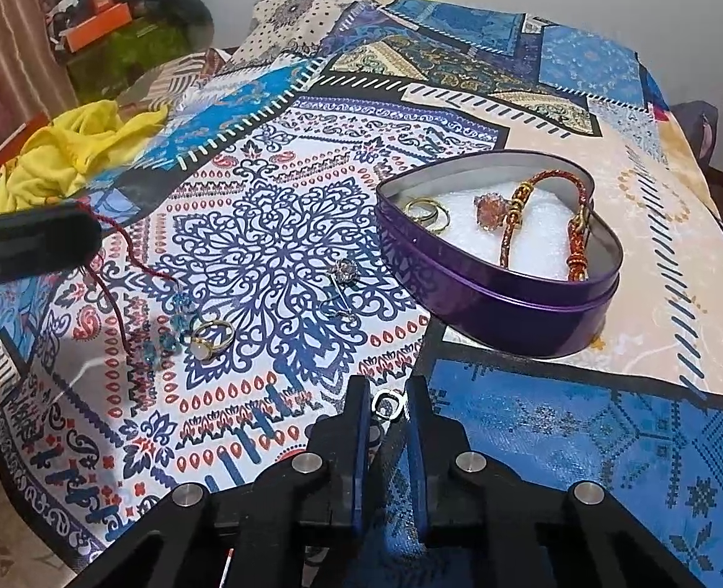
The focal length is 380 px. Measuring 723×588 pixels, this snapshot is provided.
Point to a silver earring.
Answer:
(342, 281)

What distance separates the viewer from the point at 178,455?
0.364 feet

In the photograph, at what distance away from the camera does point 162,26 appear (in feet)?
3.86

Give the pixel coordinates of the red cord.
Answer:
[144,268]

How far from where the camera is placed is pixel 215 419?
4.79 inches

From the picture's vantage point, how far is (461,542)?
6.4 centimetres

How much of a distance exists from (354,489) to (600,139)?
0.953 feet

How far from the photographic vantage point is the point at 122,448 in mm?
110

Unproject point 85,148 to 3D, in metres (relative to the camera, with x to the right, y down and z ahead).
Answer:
(-0.448, -0.233, 0.465)

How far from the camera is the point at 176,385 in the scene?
131 mm

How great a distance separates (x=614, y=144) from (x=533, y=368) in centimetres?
22.0

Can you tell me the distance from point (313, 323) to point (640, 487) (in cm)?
13.0

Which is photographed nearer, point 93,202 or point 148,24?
point 93,202

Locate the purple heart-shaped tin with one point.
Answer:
(490, 293)

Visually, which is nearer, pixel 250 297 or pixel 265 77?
pixel 250 297

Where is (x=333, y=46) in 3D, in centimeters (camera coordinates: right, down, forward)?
(-4.1, -32.1, 42.3)

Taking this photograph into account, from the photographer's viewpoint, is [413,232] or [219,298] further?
[219,298]

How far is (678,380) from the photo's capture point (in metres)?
0.10

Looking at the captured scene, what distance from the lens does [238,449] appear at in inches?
4.47

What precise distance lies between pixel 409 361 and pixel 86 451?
12.4 centimetres

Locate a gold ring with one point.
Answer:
(212, 337)

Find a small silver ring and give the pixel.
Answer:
(386, 404)

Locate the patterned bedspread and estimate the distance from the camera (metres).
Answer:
(609, 442), 0.093 metres
